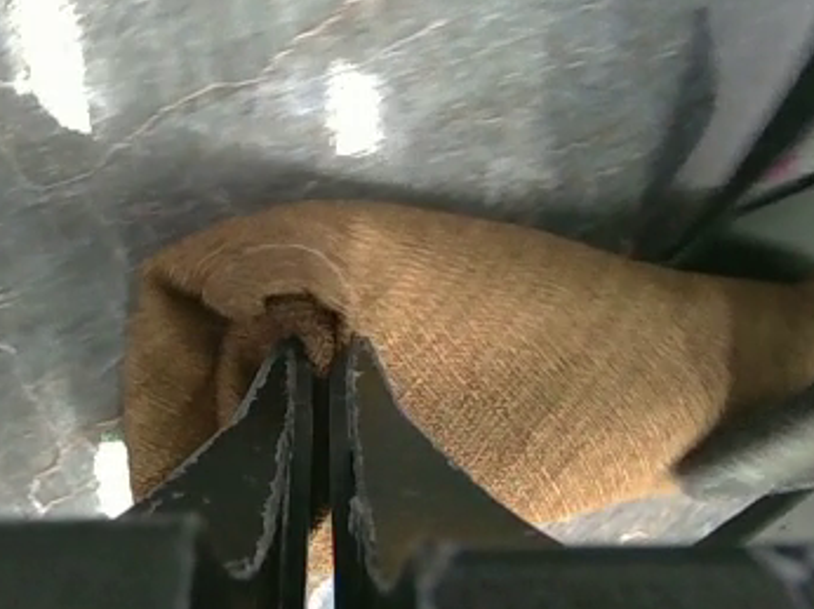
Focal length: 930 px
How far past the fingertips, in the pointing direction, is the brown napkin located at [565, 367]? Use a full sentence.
The axial distance from the jaws to the brown napkin is 0.012 metres.
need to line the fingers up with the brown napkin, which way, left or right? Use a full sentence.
The side of the gripper that the brown napkin is on is the right.
